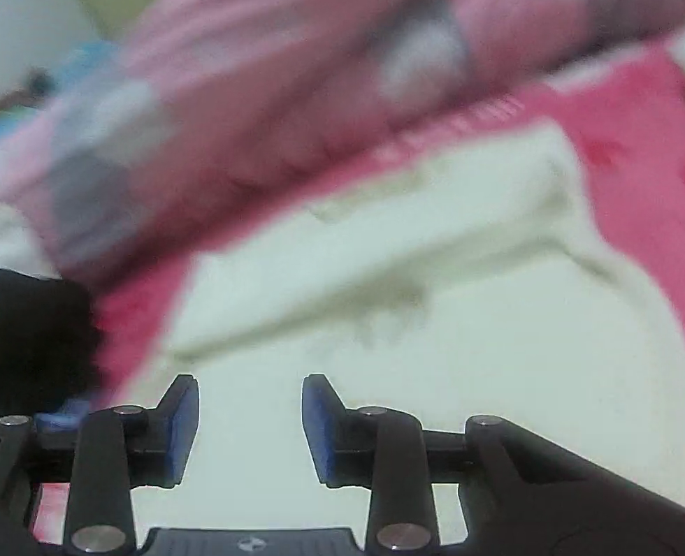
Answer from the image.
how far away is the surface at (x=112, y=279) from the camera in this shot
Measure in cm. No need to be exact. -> 78
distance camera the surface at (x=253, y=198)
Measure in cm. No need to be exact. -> 78
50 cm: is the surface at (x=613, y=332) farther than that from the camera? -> No.
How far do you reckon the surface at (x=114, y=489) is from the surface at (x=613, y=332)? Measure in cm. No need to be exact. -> 28
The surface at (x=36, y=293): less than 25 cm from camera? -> No.
